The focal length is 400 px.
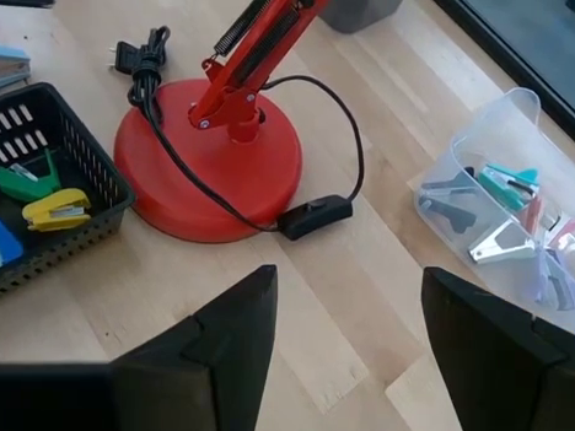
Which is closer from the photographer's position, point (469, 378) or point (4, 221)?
point (469, 378)

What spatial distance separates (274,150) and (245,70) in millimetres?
89

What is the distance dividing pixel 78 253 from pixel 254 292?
0.803ft

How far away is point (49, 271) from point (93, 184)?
6.8 centimetres

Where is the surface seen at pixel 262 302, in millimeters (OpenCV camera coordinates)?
(-5, 18, 85)

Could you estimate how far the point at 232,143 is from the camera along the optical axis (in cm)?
32.5

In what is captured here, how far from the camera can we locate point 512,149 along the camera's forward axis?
404 millimetres

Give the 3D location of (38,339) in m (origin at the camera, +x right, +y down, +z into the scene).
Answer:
(-0.157, 0.079, 0.263)

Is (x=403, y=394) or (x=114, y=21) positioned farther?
(x=114, y=21)

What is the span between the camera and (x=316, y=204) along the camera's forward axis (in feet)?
1.044

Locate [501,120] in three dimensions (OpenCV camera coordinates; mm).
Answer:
(207, -91, 370)

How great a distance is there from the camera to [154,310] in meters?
0.283

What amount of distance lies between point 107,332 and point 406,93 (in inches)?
14.26

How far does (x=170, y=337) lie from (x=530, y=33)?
2.698 m

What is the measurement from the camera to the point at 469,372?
0.078m

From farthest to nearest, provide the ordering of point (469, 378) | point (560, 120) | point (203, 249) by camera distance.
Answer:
point (560, 120)
point (203, 249)
point (469, 378)

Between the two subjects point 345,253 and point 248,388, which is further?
point 345,253

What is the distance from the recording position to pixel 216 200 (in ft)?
0.934

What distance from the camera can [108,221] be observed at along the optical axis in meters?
0.268

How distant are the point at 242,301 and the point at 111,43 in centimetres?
38.1

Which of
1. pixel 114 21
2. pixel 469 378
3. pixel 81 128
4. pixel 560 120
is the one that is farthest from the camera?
pixel 560 120

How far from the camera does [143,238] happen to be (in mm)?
304

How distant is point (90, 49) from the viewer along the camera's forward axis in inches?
14.71
